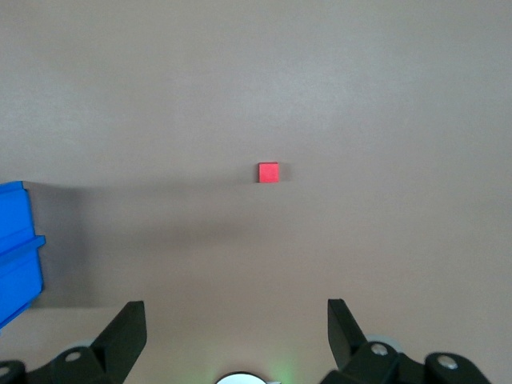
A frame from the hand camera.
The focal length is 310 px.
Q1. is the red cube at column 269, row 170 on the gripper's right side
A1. Yes

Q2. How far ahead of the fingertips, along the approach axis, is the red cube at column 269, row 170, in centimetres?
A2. About 42.0 cm

